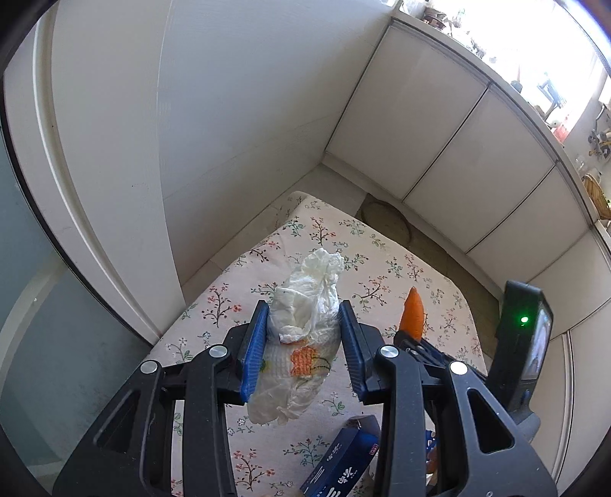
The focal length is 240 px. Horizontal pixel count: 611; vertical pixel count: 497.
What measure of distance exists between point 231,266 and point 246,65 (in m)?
0.302

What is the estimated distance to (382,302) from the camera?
36.8 centimetres

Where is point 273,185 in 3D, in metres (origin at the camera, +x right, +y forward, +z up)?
(-0.095, 0.697, 0.198)

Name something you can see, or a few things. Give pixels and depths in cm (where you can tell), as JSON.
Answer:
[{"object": "carton", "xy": [340, 463]}, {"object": "white wall", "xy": [210, 115], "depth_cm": 27.8}, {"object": "crumpled white plastic wrapper", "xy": [302, 337], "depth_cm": 10.5}]

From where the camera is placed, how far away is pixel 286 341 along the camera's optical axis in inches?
4.06

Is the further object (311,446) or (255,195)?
(255,195)

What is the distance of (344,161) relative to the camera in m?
0.960

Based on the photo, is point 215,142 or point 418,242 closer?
point 215,142

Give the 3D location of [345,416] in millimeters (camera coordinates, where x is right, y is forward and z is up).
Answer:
(53, 252, -220)

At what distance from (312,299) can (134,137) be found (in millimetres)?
127

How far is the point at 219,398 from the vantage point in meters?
0.061

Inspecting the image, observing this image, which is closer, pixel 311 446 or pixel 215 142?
pixel 311 446

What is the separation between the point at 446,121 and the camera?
632mm

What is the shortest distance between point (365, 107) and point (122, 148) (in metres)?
0.886

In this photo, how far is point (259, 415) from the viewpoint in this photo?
0.106 m

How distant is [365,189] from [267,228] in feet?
1.749

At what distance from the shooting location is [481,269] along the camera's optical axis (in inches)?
36.22

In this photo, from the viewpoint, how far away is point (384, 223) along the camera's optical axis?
3.113 ft
